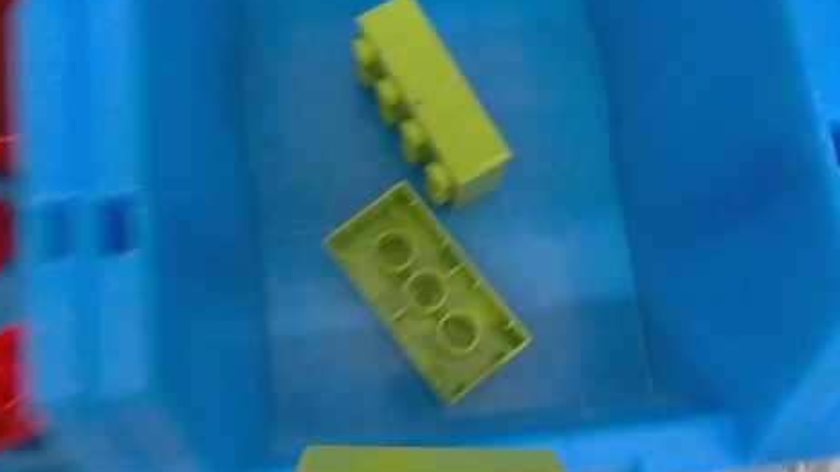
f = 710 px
### Estimate the lime green plastic brick @ (449, 321)'s real width, not how big it looks in the image. Give it in centimeters. Use a full sentence.
The true width of the lime green plastic brick @ (449, 321) is 3.2 centimeters.

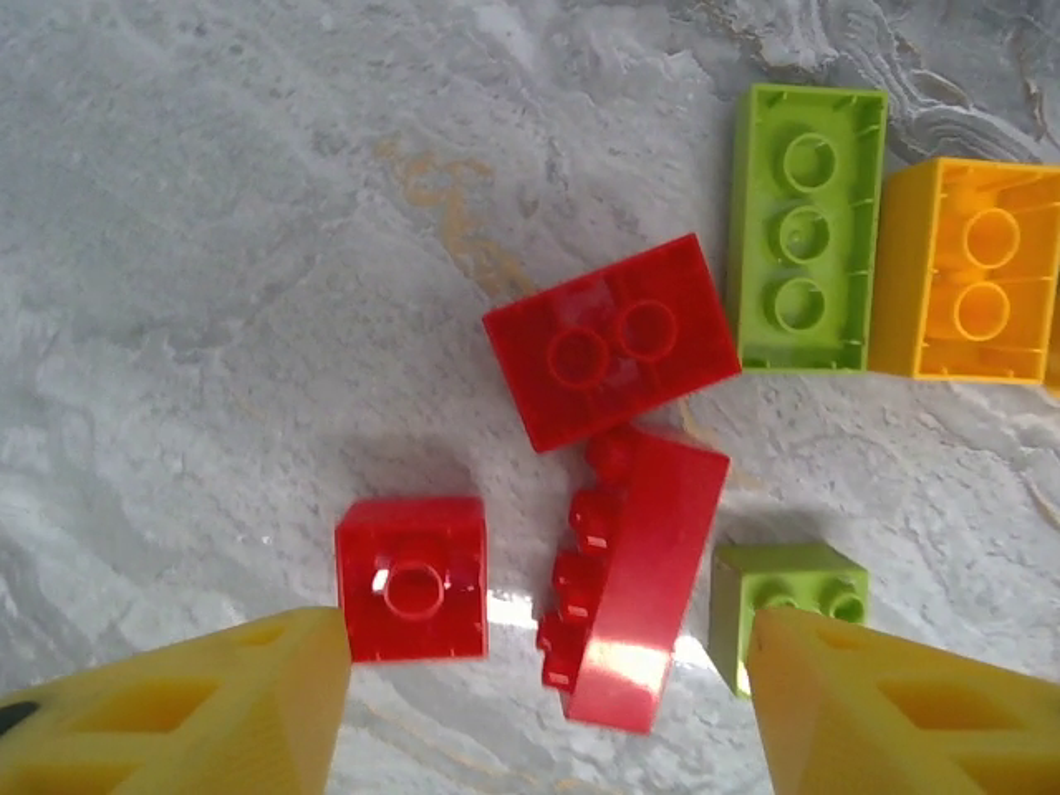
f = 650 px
### Estimate the small green brick @ (807, 173)'s real width, not how big it looks in the image. Give it in centimeters. Use a full sentence.
The true width of the small green brick @ (807, 173) is 3.2 centimeters.

